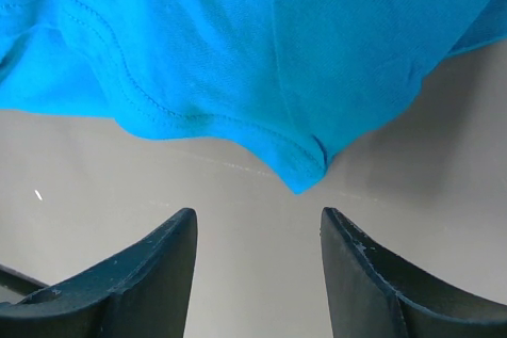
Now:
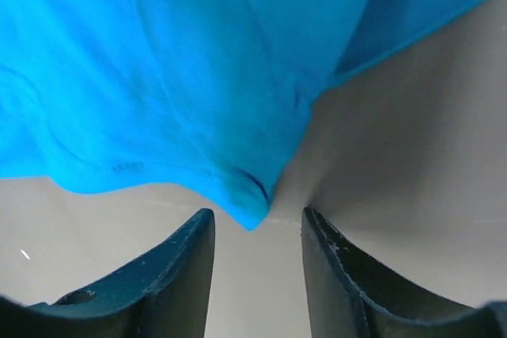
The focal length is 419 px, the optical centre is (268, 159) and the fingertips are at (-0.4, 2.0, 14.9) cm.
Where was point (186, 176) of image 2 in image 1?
[253, 135]
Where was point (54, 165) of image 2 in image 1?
[121, 107]
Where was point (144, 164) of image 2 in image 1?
[218, 117]
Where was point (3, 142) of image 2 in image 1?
[52, 77]
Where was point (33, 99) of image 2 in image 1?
[103, 38]
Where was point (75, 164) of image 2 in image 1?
[148, 108]
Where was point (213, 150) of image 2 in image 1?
[300, 112]
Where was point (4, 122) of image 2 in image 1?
[58, 57]
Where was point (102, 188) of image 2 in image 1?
[164, 135]
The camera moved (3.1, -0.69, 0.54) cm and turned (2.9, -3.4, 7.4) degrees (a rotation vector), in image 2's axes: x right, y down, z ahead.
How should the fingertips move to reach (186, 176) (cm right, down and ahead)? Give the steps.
Same point in image 1: (253, 135)
Lens distortion: small
Without the rotation = (253, 135) rotated by (-2.9, 3.4, -7.4) degrees = (276, 157)
Disparity in x = 276 − 186 = 90 px
Pixels from centre = 276 − 268 = 8 px
Depth = (focal length × move right − pixels from centre × move ahead) / disparity = (419 × 3.1 − 8 × 0.54) / 90 = (1298.9 − 4.32) / 90 = 1294.58 / 90 = 14.4 cm
Right of the camera = (x − centre x) × depth / focal length = (186 − 268) × 14.4 / 419 = -2.8 cm
Down from the camera = (y − centre y) × depth / focal length = (176 − 159) × 14.4 / 419 = 0.6 cm
From the fingertips = (right, down, depth) − fingertips = (-2.8, 0.6, 14.4) − (-0.4, 2.0, 14.9) = (-2.4, -1.4, -0.5) cm
If I closed now, would that point be between the fingertips? maybe
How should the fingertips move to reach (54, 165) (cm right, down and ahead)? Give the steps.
Same point in image 1: (121, 107)
Lens distortion: small
Without the rotation = (121, 107) rotated by (-2.9, 3.4, -7.4) degrees = (145, 146)
Disparity in x = 145 − 54 = 91 px
Pixels from centre = 145 − 268 = -123 px
Depth = (focal length × move right − pixels from centre × move ahead) / disparity = (419 × 3.1 − (-123) × 0.54) / 91 = (1298.9 − (-66.42)) / 91 = 1365.32 / 91 = 15.0 cm
Right of the camera = (x − centre x) × depth / focal length = (54 − 268) × 15.0 / 419 = -7.7 cm
Down from the camera = (y − centre y) × depth / focal length = (165 − 159) × 15.0 / 419 = 0.2 cm
From the fingertips = (right, down, depth) − fingertips = (-7.7, 0.2, 15.0) − (-0.4, 2.0, 14.9) = (-7.3, -1.8, 0.1) cm
If I closed now, would that point be between the fingertips? no
